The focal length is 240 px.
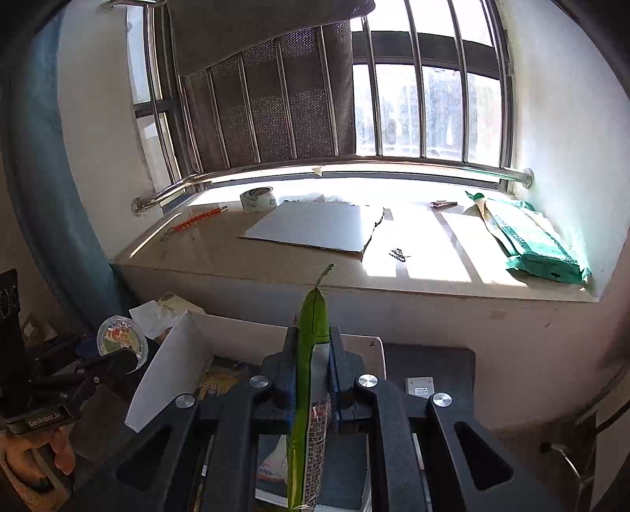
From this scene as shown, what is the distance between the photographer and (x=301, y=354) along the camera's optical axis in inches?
3.78

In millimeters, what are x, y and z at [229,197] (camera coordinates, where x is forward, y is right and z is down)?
(791, -281, -264)

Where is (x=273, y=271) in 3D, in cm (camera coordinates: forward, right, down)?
(39.9, -6.0, -0.1)

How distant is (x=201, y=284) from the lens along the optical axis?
43.2 cm

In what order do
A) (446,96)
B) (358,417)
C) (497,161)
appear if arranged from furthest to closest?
(497,161) > (446,96) > (358,417)

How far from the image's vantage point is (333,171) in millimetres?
779

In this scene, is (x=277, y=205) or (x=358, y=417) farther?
(x=277, y=205)

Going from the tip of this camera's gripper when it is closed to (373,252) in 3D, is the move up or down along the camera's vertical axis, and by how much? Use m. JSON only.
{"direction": "up", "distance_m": 0.070}

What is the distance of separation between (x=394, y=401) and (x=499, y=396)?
2.082 feet

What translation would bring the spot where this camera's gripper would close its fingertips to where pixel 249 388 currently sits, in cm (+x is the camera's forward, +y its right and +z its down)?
(-5.5, -2.2, 0.3)

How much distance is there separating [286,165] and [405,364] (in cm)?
63.5

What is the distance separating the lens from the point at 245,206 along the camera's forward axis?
2.052ft

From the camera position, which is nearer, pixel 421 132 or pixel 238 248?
pixel 238 248

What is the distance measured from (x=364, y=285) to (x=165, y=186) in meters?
0.842

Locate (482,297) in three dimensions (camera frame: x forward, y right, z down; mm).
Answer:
(285, 250, 36)

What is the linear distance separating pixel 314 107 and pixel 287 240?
0.424 m

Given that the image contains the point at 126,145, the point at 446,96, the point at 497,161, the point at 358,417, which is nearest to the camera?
the point at 358,417

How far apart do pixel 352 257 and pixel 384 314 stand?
0.110 metres

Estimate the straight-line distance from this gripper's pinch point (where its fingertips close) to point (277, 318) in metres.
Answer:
0.299

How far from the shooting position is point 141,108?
1.817ft

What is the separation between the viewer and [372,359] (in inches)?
10.87

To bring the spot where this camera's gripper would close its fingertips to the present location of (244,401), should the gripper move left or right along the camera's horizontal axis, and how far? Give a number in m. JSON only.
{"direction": "left", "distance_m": 0.022}

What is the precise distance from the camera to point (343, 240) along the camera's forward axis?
0.441 m

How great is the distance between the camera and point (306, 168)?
0.706m

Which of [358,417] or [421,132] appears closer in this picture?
[358,417]

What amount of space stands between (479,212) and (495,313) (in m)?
0.323

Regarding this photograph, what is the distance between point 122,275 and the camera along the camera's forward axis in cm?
54.1
